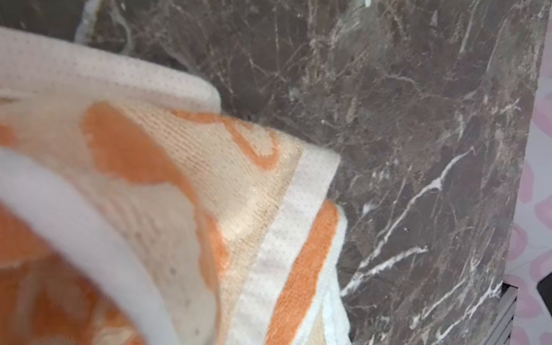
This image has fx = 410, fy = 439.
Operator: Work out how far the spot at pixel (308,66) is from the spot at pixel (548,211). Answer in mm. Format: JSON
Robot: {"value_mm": 472}
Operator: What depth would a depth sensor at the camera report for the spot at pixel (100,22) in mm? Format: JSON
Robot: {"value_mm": 105}
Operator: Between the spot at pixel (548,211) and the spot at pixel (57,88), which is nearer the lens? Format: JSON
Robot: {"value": "spot at pixel (57,88)"}
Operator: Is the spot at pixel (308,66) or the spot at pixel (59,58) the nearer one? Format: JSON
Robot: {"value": "spot at pixel (59,58)"}
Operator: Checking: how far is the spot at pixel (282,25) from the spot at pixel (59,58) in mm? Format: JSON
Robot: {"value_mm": 80}
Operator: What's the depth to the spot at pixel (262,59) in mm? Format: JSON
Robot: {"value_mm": 148}
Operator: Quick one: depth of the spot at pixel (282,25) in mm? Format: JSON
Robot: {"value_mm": 152}
